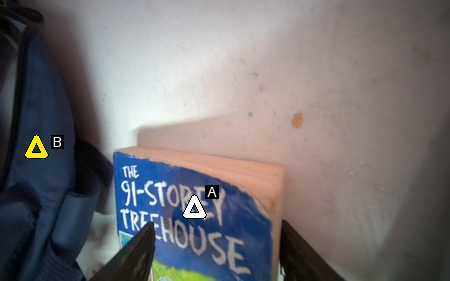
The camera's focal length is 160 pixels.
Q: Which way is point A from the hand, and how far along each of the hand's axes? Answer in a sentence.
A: Using the gripper's own axes, the move from the fingertips to point A is 11 mm to the left, 19 mm up and 1 mm back.
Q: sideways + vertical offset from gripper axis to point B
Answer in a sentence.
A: The in-plane displacement between the gripper axis and point B amounts to 161 mm to the left and 19 mm up.
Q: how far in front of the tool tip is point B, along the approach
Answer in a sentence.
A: Only counting the approach direction, point B is forward of the fingertip plane by 65 mm.
